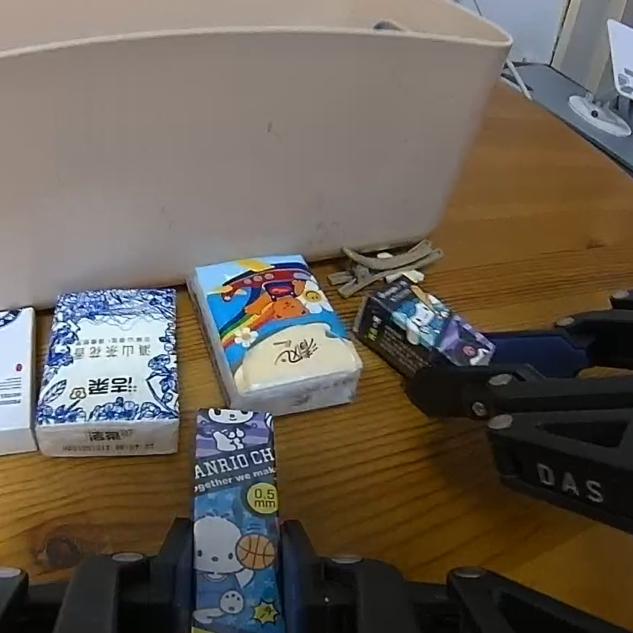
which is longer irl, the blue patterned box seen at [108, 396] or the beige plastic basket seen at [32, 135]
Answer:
beige plastic basket
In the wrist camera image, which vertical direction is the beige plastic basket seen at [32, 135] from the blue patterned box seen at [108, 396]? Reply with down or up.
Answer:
up
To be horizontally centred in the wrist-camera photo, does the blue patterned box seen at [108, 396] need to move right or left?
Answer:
right
